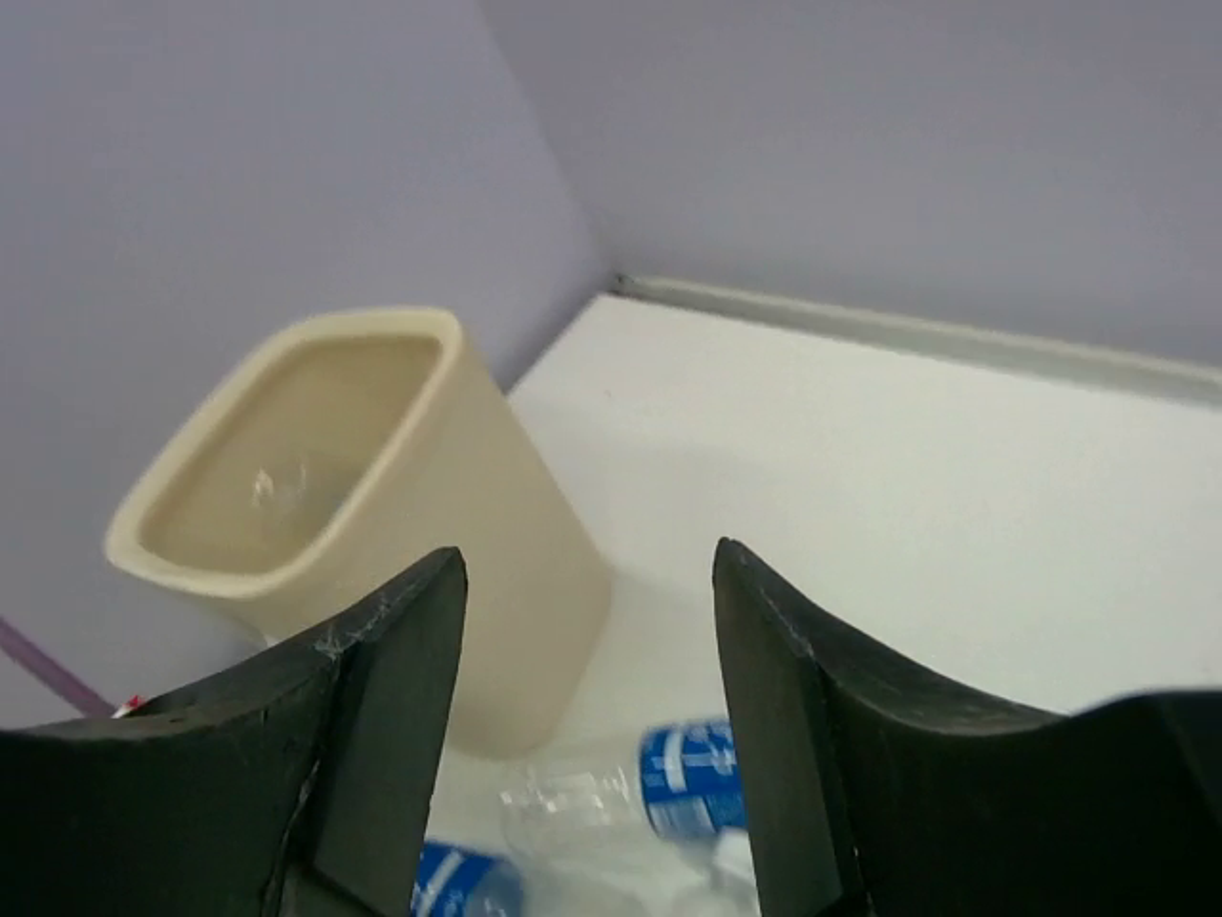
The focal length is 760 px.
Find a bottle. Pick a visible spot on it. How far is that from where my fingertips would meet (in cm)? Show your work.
Where the fingertips would meet: pixel (588, 562), depth ≈ 14.9 cm
Bottle: pixel (596, 797), depth ≈ 49.8 cm
Forward = object depth - fingertip depth = 49.8 - 14.9 = 34.9 cm
Right of the fingertips ≈ -0.7 cm
Down from the fingertips ≈ 20.2 cm
Total distance = √(forward² + right² + down²) = √(34.9² + (-0.7)² + 20.2²) = 40.3 cm
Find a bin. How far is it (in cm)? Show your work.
Pixel: (329, 459)
Edges: (207, 400), (606, 610)
Size in pixels = √((606 - 207)² + (610 - 400)²) = 451 px
Real size ≈ 31.5 cm
Distance = focal length × real size / size in pixels = 760 × 31.5 / 451 = 53.1 cm
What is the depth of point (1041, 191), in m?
0.508
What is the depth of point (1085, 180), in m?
0.483
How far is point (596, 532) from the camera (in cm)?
65.1
